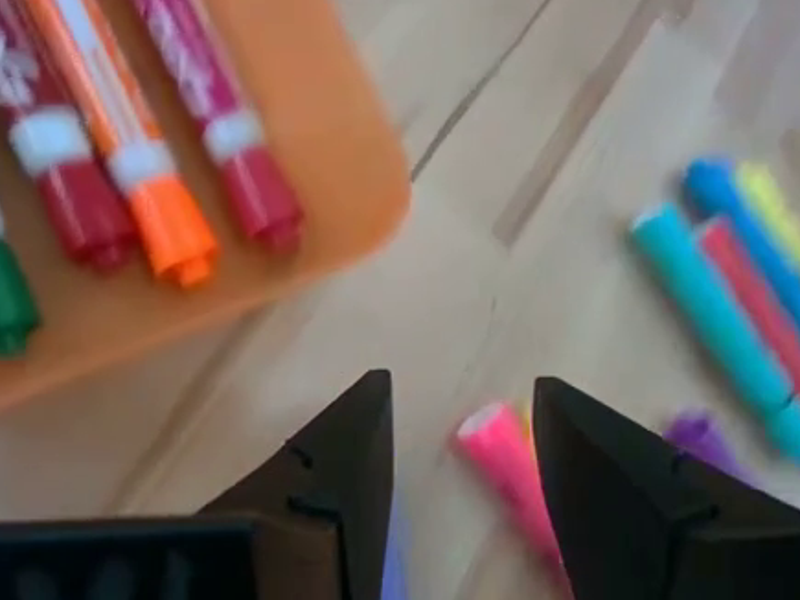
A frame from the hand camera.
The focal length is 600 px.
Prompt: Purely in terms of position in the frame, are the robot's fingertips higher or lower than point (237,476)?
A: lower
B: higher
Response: B

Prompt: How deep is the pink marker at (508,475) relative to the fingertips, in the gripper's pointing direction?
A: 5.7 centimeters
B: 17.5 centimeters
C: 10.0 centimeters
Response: A

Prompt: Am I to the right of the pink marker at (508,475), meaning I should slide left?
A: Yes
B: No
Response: B

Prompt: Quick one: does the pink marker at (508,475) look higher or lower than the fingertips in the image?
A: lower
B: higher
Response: A

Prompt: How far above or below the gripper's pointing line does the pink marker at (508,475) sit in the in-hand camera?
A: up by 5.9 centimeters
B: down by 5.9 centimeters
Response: B

